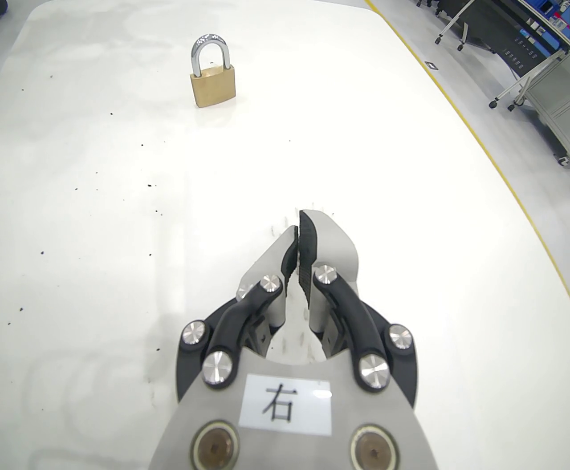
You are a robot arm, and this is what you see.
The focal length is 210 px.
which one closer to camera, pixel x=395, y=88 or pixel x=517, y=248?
Pixel x=517, y=248
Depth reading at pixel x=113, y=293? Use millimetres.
145 millimeters
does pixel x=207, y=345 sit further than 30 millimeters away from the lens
Yes
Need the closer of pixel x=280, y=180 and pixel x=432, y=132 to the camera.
Pixel x=280, y=180
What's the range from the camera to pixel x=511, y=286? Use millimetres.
204 millimeters
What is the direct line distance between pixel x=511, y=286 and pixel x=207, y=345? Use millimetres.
293 millimeters
